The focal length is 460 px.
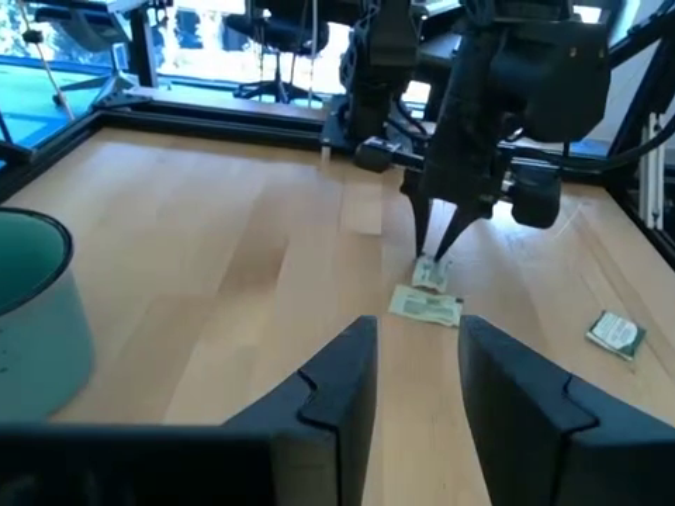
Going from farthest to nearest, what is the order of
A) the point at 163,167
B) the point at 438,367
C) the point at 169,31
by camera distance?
the point at 169,31
the point at 163,167
the point at 438,367

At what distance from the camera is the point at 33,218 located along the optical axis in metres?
0.288

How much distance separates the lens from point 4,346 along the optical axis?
24.0cm

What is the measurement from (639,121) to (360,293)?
45.5 centimetres

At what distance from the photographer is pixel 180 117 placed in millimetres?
657

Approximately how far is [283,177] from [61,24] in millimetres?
2597

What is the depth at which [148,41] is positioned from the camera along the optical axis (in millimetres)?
2085

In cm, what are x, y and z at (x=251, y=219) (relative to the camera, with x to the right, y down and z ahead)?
(-9.1, -3.5, 48.7)

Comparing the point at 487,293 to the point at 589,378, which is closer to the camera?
the point at 589,378

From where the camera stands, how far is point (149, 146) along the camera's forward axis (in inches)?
23.93

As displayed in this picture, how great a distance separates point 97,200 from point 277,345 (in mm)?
281

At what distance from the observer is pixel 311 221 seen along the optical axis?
49.5 centimetres

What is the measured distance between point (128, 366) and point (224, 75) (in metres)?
3.003

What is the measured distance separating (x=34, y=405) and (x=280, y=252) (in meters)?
0.229

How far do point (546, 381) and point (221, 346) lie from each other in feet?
0.988

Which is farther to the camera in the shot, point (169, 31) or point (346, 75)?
point (169, 31)

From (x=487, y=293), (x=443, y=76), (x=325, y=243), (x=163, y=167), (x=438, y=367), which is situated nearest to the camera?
(x=438, y=367)

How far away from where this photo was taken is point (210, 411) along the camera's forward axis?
0.297 meters

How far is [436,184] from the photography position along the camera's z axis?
374mm

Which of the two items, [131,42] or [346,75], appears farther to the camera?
[131,42]

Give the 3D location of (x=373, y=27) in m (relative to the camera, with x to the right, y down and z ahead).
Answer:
(0.042, -0.262, 0.527)

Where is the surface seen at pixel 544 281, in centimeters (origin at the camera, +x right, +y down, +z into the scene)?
(20.6, 2.9, 44.0)

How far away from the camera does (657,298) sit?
1.416 ft
